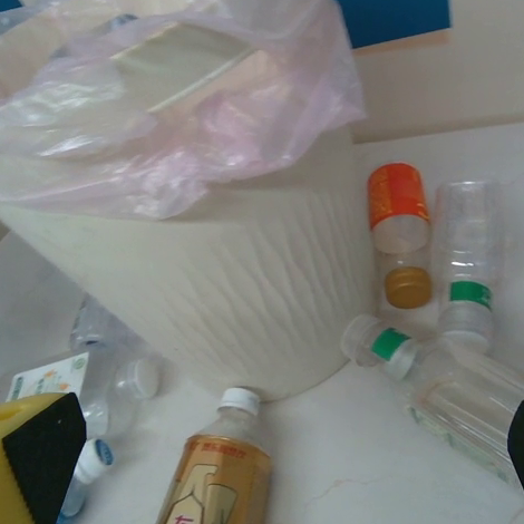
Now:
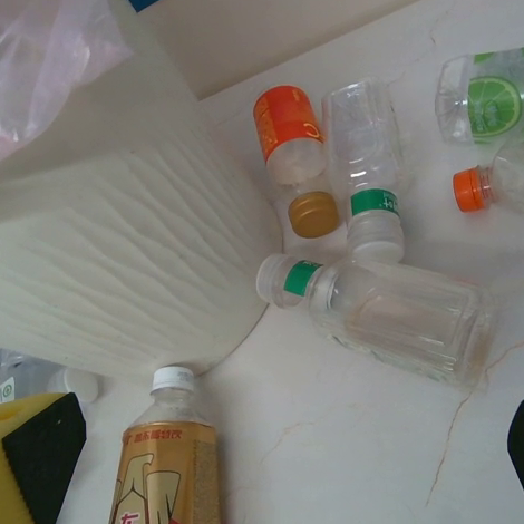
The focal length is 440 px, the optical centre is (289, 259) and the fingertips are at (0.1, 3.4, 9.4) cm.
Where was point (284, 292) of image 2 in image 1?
[370, 353]
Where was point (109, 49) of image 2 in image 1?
[351, 110]
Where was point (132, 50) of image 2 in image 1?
[366, 115]
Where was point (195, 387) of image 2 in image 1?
[258, 413]
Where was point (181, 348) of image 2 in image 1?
[253, 376]
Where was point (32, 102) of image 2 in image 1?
[291, 138]
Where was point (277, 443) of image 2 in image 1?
[325, 492]
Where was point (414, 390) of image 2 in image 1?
[474, 483]
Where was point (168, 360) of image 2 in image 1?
[241, 382]
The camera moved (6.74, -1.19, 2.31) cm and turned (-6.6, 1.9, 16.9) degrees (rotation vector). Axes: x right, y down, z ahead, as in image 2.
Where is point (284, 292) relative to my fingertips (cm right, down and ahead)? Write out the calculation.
Same point in image 1: (370, 353)
Lens distortion: small
Corrected for the turn = (370, 353) rotated by (6.6, -1.9, -16.9) degrees = (370, 277)
Disparity in x = 370 − 284 = 86 px
Pixels from centre = 370 − 289 = 81 px
Depth = (focal length × move right − pixels from centre × move ahead) / disparity = (440 × 6.74 − 81 × 2.31) / 86 = (2965.6 − 187.11) / 86 = 2778.49 / 86 = 32.3 cm
Right of the camera = (x − centre x) × depth / focal length = (284 − 289) × 32.3 / 440 = -0.4 cm
Down from the camera = (y − centre y) × depth / focal length = (292 − 259) × 32.3 / 440 = 2.4 cm
From the fingertips = (right, down, depth) − fingertips = (-0.4, 2.4, 32.3) − (0.1, 3.4, 9.4) = (-0.5, -1.0, 22.9) cm
Between the fingers? no
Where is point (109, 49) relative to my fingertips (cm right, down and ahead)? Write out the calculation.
Same point in image 1: (351, 110)
Lens distortion: small
Corrected for the turn = (351, 110) rotated by (6.6, -1.9, -16.9) degrees = (283, 42)
Disparity in x = 283 − 109 = 174 px
Pixels from centre = 283 − 289 = -6 px
Depth = (focal length × move right − pixels from centre × move ahead) / disparity = (440 × 6.74 − (-6) × 2.31) / 174 = (2965.6 − (-13.86)) / 174 = 2979.46 / 174 = 17.1 cm
Right of the camera ≈ -7.1 cm
Down from the camera ≈ -8.3 cm
From the fingertips = (right, down, depth) − fingertips = (-7.1, -8.3, 17.1) − (0.1, 3.4, 9.4) = (-7.2, -11.7, 7.7) cm
Between the fingers? no
